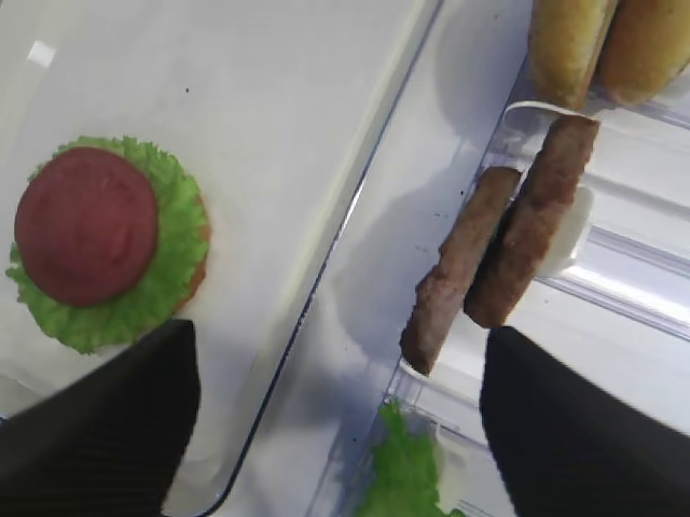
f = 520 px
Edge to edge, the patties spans 0.7 inches.
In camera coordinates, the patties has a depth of 7.0 inches.
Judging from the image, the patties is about 3.3 inches long.
